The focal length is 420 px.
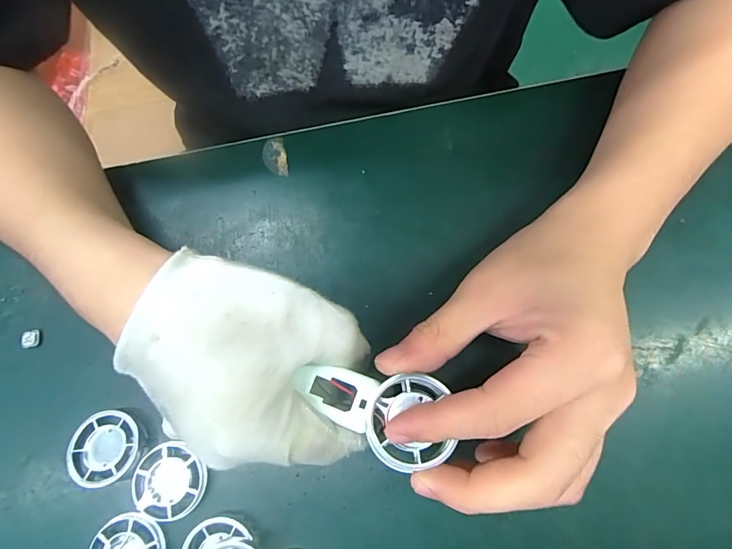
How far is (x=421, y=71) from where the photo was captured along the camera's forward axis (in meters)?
0.33

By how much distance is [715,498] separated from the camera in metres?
0.23

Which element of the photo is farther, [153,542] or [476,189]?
[476,189]

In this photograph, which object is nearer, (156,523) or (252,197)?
(156,523)

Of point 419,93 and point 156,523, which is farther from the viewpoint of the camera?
point 419,93

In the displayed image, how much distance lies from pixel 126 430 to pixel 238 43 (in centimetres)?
27.8

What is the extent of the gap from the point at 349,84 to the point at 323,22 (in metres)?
0.05

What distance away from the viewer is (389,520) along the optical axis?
22.7 centimetres

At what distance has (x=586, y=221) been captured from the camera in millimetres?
197

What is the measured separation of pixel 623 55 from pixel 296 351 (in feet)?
4.62

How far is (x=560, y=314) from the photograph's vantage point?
161 mm

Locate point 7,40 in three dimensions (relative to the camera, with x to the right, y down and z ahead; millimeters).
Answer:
(-223, -145, 258)

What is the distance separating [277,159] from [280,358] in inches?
6.73

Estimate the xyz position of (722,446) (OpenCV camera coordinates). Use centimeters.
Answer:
(20.6, 9.9, 24.1)

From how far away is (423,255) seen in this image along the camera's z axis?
27.1 centimetres

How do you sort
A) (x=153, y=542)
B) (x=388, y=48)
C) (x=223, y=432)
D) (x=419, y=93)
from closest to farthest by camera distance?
1. (x=223, y=432)
2. (x=153, y=542)
3. (x=388, y=48)
4. (x=419, y=93)

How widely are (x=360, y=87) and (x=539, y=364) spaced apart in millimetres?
277

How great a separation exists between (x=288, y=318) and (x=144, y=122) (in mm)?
757

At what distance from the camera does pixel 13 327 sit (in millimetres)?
266

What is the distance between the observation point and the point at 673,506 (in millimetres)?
229

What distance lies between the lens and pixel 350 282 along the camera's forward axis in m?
0.27

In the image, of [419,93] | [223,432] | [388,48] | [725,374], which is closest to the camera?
[223,432]

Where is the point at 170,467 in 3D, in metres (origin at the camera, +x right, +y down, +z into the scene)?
(-0.108, 0.106, 0.229)
